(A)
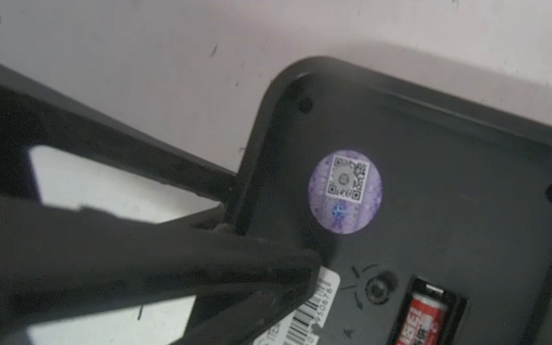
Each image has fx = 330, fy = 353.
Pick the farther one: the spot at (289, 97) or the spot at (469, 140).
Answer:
The spot at (289, 97)
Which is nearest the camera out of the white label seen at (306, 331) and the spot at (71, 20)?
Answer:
The white label seen at (306, 331)
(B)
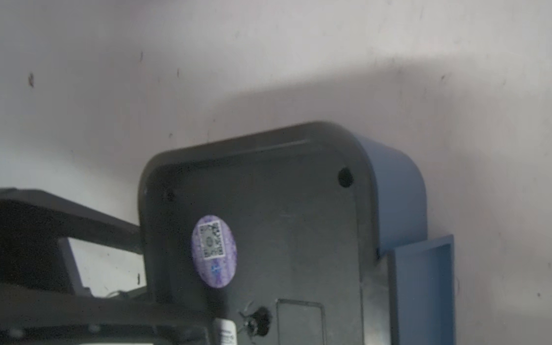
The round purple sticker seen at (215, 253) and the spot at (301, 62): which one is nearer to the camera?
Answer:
The round purple sticker seen at (215, 253)
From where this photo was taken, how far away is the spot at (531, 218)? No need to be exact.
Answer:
8 cm
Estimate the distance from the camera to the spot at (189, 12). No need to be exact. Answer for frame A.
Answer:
18 cm
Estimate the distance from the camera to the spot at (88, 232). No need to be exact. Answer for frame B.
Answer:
15 cm
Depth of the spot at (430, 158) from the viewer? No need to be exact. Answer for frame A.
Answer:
11 cm
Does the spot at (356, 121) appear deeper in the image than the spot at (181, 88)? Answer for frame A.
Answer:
No
